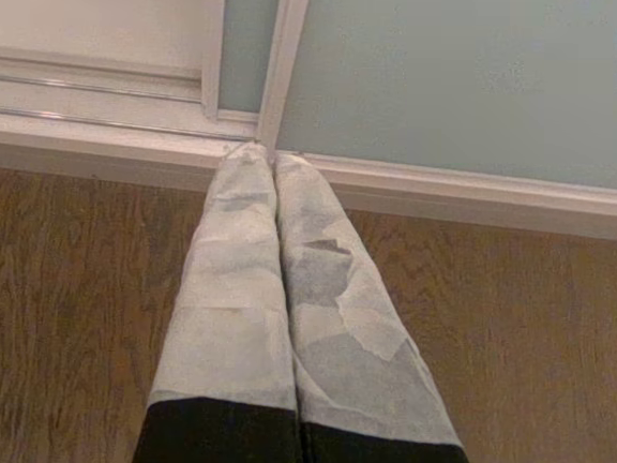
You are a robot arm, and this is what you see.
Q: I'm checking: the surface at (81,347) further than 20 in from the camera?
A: yes
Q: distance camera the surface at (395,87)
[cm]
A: 58.3 cm
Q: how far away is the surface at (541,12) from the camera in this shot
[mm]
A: 507 mm
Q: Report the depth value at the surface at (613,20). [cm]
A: 51.5 cm
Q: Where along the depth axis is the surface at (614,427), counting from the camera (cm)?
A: 73.5 cm
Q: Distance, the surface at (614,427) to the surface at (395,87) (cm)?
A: 41.3 cm
